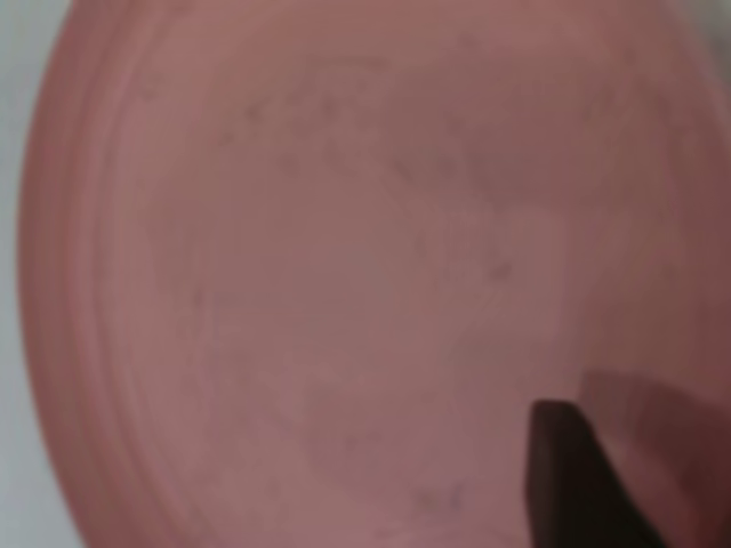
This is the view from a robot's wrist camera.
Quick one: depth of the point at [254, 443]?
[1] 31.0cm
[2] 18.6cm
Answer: 2
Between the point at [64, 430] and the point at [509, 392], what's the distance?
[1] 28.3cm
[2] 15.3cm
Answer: 2
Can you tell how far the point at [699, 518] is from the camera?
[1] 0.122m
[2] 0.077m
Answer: 1
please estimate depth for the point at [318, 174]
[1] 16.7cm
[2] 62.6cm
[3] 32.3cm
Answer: 1
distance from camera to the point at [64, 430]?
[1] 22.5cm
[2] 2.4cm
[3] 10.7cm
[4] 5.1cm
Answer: 1
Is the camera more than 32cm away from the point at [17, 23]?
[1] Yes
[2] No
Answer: 2
